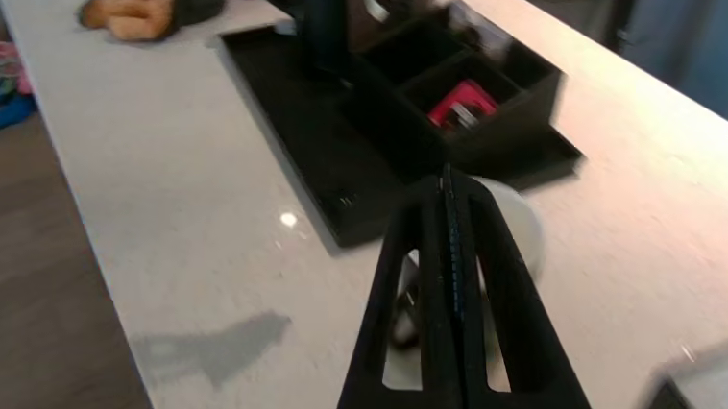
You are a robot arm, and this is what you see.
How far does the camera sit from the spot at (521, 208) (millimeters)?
Roughly 389 millimeters.
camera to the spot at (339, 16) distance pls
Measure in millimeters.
Roughly 631 millimeters.
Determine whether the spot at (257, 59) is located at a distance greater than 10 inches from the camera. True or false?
True.
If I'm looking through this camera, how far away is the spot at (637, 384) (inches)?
Roughly 15.6 inches.
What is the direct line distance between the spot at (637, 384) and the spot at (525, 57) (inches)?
Roughly 11.4 inches.
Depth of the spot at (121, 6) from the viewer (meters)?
Roughly 0.755 meters.
